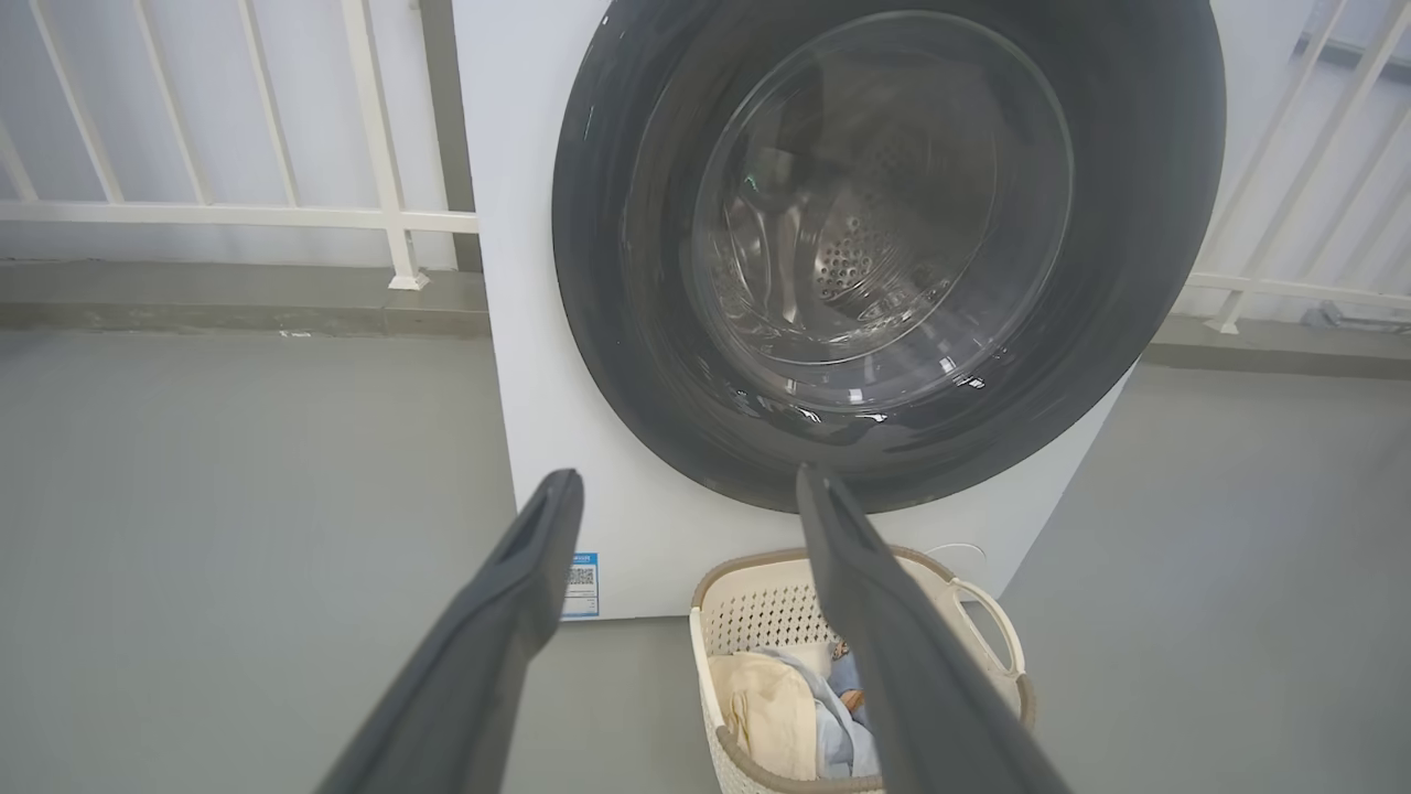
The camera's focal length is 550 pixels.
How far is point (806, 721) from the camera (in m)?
0.468
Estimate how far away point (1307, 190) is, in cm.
123.1
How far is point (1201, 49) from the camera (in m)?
0.324
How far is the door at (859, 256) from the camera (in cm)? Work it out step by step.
Physical span ~ 47.2 cm
Opposite edges: (556, 256), (1195, 256)
Span in the image = 1195 - 556 = 639 px
Distance = focal length * physical span / span in the image = 550 * 47.2 / 639 = 40.6 cm
